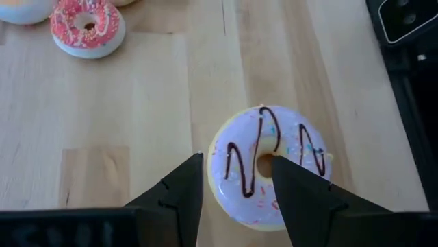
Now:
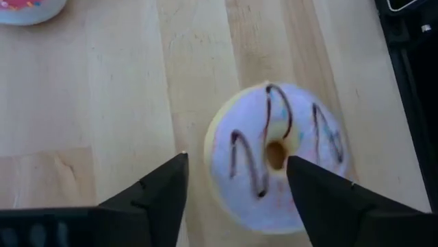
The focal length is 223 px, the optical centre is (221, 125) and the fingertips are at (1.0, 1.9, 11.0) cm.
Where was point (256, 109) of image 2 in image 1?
[249, 126]
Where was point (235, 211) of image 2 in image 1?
[227, 207]
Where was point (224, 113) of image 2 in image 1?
[225, 128]
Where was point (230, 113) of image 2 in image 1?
[229, 128]
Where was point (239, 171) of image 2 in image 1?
[232, 175]
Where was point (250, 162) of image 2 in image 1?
[241, 169]
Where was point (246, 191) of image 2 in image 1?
[237, 191]
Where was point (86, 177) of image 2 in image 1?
[124, 169]
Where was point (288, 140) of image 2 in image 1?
[278, 153]
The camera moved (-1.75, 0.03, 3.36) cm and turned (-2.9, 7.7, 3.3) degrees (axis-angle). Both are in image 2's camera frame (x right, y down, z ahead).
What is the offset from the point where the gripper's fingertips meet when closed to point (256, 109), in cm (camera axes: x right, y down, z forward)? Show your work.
In image 1: (249, 126)
Lens distortion: small
Without the rotation = (249, 126) rotated by (2.9, -7.7, -3.3) degrees = (219, 114)
Shift in x = 219 - 256 = -37 px
Pixels from centre = 219 - 221 = -2 px
Depth = (focal length * move right - pixels from centre * move ahead) / shift = (223 * (-1.75) - (-2) * 3.36) / (-37) = (-390.25 - (-6.72)) / (-37) = -383.53 / (-37) = 10.4 cm
Right of the camera = (x - centre x) * depth / focal length = (256 - 221) * 10.4 / 223 = 1.6 cm
Down from the camera = (y - centre y) * depth / focal length = (109 - 125) * 10.4 / 223 = -0.7 cm
Offset = (right, down, depth) - fingertips = (1.6, -0.7, 10.4) - (1.0, 1.9, 11.0) = (0.6, -2.6, -0.6) cm
Is that point where the fingertips would close? no
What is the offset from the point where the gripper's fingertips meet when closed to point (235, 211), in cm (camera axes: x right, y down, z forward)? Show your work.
In image 1: (227, 207)
Lens distortion: small
Without the rotation = (227, 207) rotated by (2.9, -7.7, -3.3) degrees = (201, 195)
Shift in x = 201 - 235 = -34 px
Pixels from centre = 201 - 221 = -20 px
Depth = (focal length * move right - pixels from centre * move ahead) / shift = (223 * (-1.75) - (-20) * 3.36) / (-34) = (-390.25 - (-67.2)) / (-34) = -323.05 / (-34) = 9.5 cm
Right of the camera = (x - centre x) * depth / focal length = (235 - 221) * 9.5 / 223 = 0.6 cm
Down from the camera = (y - centre y) * depth / focal length = (211 - 125) * 9.5 / 223 = 3.7 cm
Offset = (right, down, depth) - fingertips = (0.6, 3.7, 9.5) - (1.0, 1.9, 11.0) = (-0.4, 1.8, -1.5) cm
Is that point where the fingertips would close? maybe
